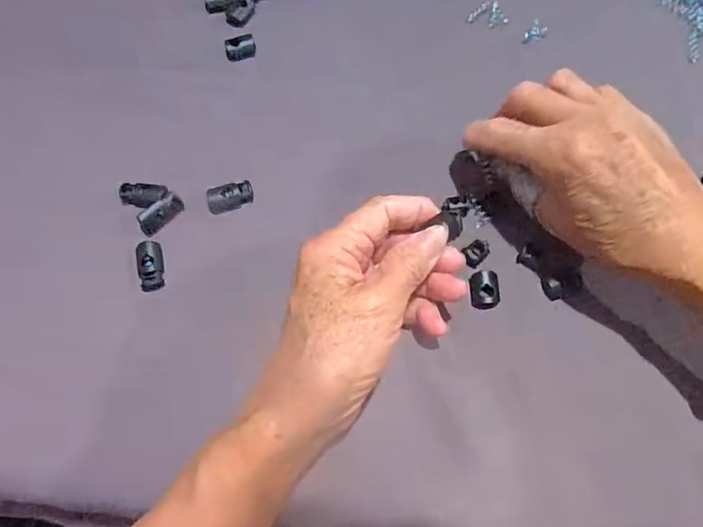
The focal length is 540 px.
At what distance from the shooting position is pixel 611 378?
30.1 cm

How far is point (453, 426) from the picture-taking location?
28.9 cm

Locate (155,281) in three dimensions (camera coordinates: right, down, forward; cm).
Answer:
(-11.6, 1.1, 31.7)

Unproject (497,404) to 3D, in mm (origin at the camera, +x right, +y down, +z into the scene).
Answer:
(82, 78, 298)

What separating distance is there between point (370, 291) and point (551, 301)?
0.129 m

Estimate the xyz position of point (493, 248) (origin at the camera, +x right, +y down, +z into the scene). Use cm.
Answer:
(8.6, -0.9, 32.4)

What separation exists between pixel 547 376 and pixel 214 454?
0.609 ft

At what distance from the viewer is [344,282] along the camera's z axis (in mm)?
249

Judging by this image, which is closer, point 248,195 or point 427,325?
point 427,325

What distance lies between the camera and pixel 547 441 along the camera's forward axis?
0.293 m

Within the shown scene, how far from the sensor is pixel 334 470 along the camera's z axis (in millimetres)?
277

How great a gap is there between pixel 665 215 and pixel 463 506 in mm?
174

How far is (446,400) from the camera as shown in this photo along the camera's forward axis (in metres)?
0.293

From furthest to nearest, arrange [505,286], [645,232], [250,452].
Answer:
[505,286], [645,232], [250,452]

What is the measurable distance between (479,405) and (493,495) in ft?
0.151

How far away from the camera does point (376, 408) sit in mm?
290

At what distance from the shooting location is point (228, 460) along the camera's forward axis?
0.749 ft

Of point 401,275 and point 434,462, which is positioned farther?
point 434,462

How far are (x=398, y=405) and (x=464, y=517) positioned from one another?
0.064 metres

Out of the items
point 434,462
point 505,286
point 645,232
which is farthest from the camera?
point 505,286

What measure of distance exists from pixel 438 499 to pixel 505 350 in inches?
3.52

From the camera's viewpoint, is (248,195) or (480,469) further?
(248,195)

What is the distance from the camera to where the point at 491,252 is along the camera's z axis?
1.054ft
